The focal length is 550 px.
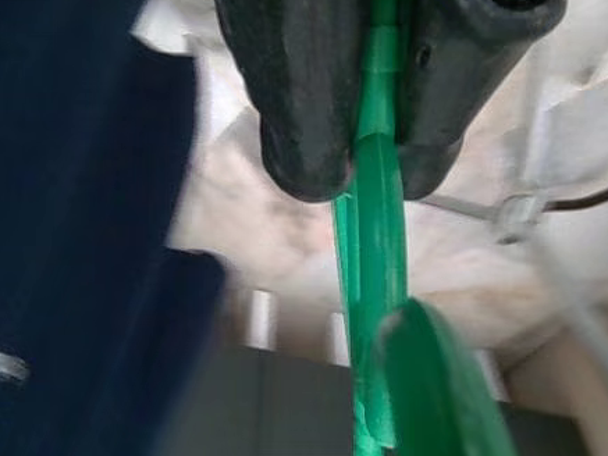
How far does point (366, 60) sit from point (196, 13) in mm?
766

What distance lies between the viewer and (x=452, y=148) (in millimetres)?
83

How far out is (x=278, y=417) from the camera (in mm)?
861

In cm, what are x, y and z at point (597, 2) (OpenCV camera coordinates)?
(41.5, -32.1, 75.2)

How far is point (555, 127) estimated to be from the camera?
0.872 m

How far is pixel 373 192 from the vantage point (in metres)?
0.075

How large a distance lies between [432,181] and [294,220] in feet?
3.062

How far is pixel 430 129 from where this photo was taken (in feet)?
0.248

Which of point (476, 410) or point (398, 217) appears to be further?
point (398, 217)

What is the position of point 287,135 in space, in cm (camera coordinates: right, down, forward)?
(-0.2, -1.2, 7.1)

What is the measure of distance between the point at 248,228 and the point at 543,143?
1.767 feet

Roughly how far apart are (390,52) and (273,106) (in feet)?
0.053

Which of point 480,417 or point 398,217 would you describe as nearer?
point 480,417

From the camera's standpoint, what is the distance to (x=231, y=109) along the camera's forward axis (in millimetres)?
866

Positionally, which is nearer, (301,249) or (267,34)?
(267,34)

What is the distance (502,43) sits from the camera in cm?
5.9

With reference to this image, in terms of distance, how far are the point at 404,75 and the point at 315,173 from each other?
0.018m

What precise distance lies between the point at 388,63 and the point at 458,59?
0.42 inches

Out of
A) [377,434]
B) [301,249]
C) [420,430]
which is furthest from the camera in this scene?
[301,249]

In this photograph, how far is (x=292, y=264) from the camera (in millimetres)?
1105

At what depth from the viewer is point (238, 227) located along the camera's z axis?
1.034 metres

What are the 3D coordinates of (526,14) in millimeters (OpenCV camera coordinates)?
(24, -23, 58)

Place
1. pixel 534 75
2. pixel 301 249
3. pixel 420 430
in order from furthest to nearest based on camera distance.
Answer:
pixel 301 249, pixel 534 75, pixel 420 430
